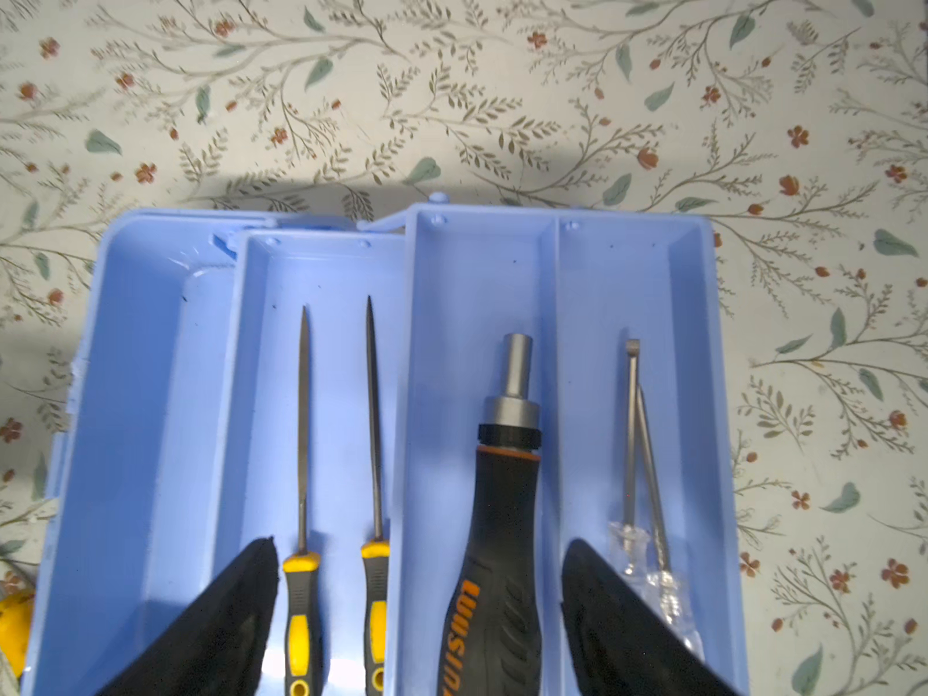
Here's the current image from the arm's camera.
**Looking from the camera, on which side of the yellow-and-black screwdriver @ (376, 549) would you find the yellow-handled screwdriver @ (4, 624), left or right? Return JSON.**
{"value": "left"}

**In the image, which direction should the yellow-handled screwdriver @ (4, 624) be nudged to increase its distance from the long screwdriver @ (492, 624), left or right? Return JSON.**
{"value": "left"}

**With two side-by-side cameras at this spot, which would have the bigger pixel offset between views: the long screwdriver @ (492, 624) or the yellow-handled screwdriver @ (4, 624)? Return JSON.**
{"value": "the long screwdriver"}

